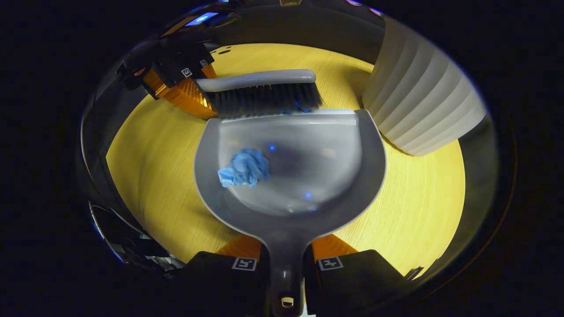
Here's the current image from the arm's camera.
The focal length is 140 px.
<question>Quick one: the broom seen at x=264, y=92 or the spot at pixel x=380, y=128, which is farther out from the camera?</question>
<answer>spot at pixel x=380, y=128</answer>
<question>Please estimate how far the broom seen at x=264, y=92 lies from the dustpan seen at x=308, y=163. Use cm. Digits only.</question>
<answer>10.4</answer>
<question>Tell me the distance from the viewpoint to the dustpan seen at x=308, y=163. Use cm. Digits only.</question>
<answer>15.1</answer>
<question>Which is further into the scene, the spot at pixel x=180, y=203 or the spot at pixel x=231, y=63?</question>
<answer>spot at pixel x=231, y=63</answer>
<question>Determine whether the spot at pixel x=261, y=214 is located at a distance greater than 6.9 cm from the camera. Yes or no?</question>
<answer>Yes</answer>
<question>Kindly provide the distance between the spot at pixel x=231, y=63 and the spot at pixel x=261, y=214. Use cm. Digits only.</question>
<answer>39.9</answer>
